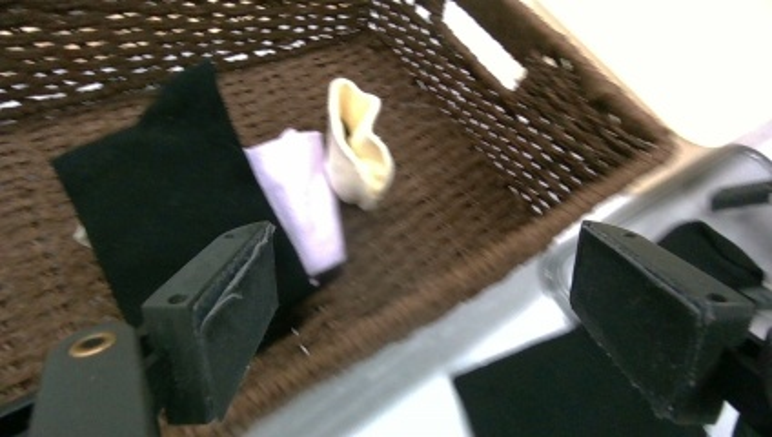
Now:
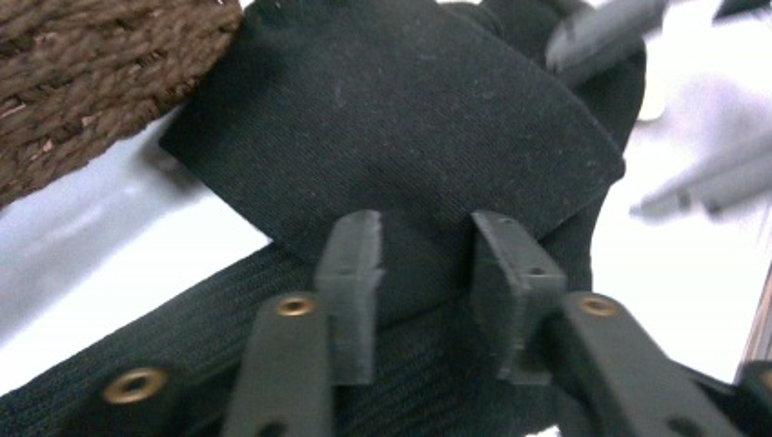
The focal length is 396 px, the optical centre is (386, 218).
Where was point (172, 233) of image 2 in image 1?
[520, 318]
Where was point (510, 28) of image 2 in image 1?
[681, 249]
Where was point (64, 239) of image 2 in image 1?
[484, 311]
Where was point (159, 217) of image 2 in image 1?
[516, 310]
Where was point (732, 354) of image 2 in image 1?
out of view
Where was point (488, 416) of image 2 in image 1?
out of view
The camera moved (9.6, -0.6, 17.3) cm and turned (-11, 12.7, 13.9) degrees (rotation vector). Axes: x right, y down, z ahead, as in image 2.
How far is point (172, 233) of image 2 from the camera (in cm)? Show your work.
In image 1: (520, 318)
Lens distortion: small
Without the rotation = (520, 318) rotated by (11, -12.7, -13.9) degrees = (436, 215)
Disparity in x = 436 - 172 = 264 px
Pixels from centre = 436 - 386 = 50 px
Depth = (focal length · move right - pixels from centre · move ahead) / disparity = (396 · 9.6 - 50 · 17.3) / 264 = (3801.6 - 865) / 264 = 2936.6 / 264 = 11.1 cm
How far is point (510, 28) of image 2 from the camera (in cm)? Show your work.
In image 1: (681, 249)
Lens distortion: small
Without the rotation = (681, 249) rotated by (11, -12.7, -13.9) degrees = (557, 119)
Disparity in y = 119 - 28 = 91 px
Pixels from centre = 119 - 218 = -99 px
Depth = (focal length · move down - pixels from centre · move ahead) / disparity = (396 · (-0.6) - (-99) · 17.3) / 91 = (-237.6 - (-1712.7)) / 91 = 1475.1 / 91 = 16.2 cm
